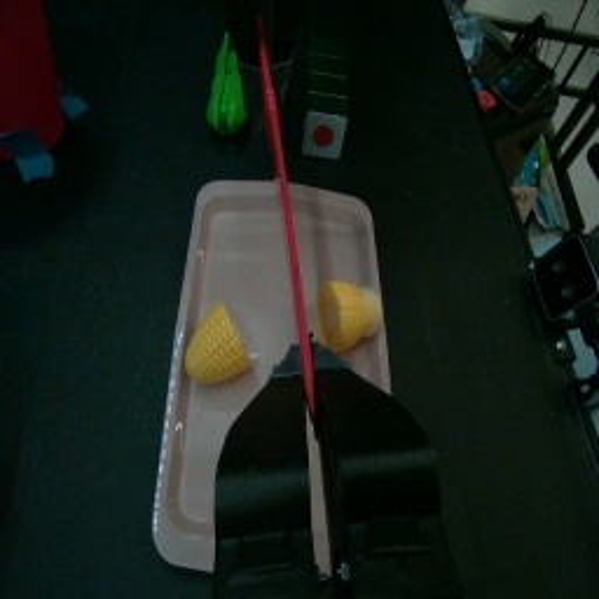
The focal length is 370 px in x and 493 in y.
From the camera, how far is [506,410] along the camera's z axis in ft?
0.894

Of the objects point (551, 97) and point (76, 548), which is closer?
point (76, 548)

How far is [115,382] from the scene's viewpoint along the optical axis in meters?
0.241

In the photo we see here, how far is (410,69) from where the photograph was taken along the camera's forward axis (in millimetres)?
423

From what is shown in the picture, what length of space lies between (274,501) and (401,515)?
25 mm

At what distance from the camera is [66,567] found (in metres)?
0.199

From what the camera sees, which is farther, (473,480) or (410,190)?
(410,190)

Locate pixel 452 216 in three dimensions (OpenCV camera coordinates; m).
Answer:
(0.142, -0.061, 0.341)

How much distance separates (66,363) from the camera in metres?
0.242

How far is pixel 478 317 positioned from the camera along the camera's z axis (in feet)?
0.989

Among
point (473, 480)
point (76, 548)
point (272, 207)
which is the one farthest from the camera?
point (272, 207)

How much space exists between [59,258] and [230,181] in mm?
136

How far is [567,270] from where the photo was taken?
290mm

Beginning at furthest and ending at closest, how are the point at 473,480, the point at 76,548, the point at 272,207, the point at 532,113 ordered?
the point at 532,113 → the point at 272,207 → the point at 473,480 → the point at 76,548

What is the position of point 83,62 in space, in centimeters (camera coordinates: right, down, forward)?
(-21.3, -17.7, 35.6)

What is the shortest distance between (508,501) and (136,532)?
23.9 cm

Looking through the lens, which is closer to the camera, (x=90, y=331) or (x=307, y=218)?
(x=90, y=331)

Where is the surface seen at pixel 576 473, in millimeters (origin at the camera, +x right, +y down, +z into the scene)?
(199, 92, 261)

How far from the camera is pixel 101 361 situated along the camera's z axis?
0.245 metres

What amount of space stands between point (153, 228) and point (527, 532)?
31.6 centimetres

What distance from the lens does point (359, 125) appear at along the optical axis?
0.372 meters

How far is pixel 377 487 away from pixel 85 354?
0.778 ft

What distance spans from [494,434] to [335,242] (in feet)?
0.534
